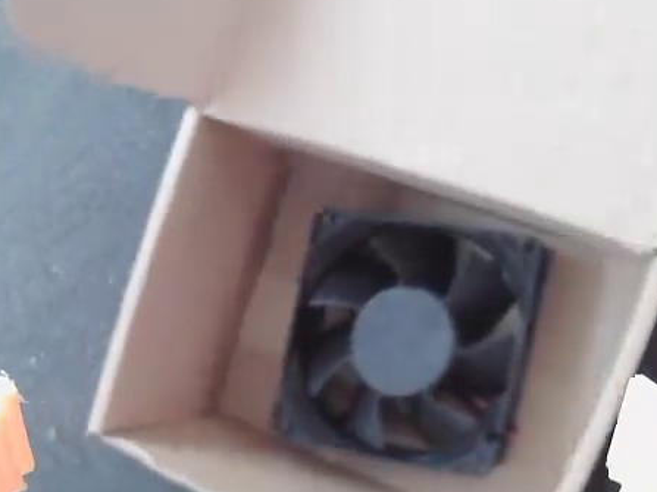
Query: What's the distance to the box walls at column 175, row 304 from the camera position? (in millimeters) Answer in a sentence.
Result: The distance from the camera to the box walls at column 175, row 304 is 309 mm.
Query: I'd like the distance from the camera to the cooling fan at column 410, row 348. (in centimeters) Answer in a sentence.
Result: The cooling fan at column 410, row 348 sits 31.0 cm from the camera.
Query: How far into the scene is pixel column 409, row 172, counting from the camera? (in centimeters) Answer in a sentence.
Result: The estimated depth of pixel column 409, row 172 from the camera is 25.0 cm.
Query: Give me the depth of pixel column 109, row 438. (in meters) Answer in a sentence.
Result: The camera sees pixel column 109, row 438 at a depth of 0.288 m.
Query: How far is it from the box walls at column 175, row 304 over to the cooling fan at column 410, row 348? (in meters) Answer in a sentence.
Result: The distance of the box walls at column 175, row 304 from the cooling fan at column 410, row 348 is about 0.092 m.
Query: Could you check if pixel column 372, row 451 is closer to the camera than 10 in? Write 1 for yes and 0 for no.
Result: 0
